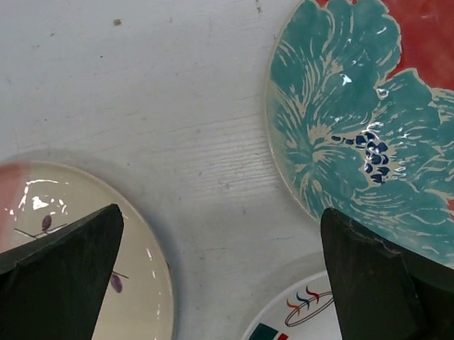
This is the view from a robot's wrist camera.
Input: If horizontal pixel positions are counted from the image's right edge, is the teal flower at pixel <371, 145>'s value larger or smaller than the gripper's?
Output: Smaller.
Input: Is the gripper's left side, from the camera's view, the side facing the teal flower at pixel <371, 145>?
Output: No.
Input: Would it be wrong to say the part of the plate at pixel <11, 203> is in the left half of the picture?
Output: No.
